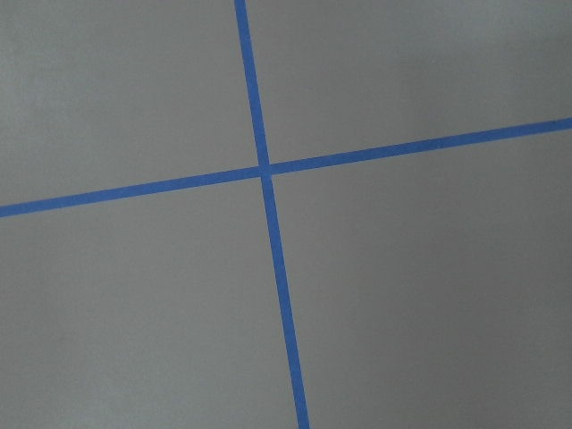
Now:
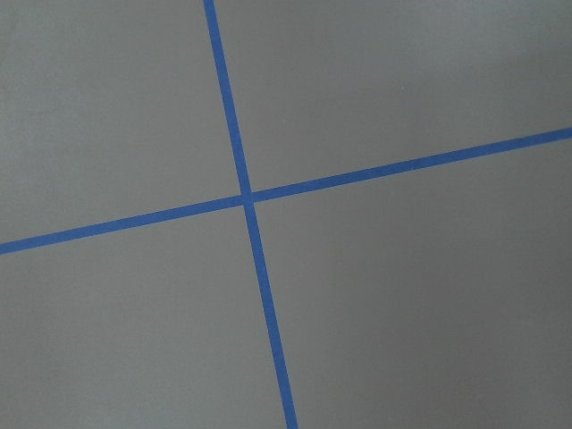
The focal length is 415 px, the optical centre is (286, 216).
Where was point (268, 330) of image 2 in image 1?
[280, 307]
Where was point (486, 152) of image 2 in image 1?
[517, 134]
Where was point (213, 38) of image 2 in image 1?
out of view
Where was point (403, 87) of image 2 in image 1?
[434, 60]
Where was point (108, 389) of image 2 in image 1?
[114, 358]
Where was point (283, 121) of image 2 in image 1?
[307, 90]
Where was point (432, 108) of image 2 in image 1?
[463, 85]
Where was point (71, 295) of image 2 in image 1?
[78, 261]
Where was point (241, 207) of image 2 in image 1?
[258, 179]
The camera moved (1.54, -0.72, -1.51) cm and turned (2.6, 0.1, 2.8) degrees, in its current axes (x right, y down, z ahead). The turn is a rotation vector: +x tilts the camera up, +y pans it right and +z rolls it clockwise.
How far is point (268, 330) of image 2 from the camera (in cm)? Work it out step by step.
Match in image 1: (280, 307)
Lens distortion: small
Without the rotation = (280, 307) rotated by (-2.6, -0.1, -2.8) degrees = (284, 327)
Disparity in x = 284 − 268 = 16 px
Pixels from centre = 284 − 286 = -2 px
Depth = (focal length × move right − pixels from centre × move ahead) / disparity = (415 × 1.54 − (-2) × (-1.51)) / 16 = (639.1 − 3.02) / 16 = 636.08 / 16 = 39.8 cm
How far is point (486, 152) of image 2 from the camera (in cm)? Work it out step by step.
Match in image 1: (517, 134)
Lens distortion: small
Without the rotation = (517, 134) rotated by (-2.6, -0.1, -2.8) degrees = (510, 142)
Disparity in x = 510 − 486 = 24 px
Pixels from centre = 510 − 286 = 224 px
Depth = (focal length × move right − pixels from centre × move ahead) / disparity = (415 × 1.54 − 224 × (-1.51)) / 24 = (639.1 − (-338.24)) / 24 = 977.34 / 24 = 40.7 cm
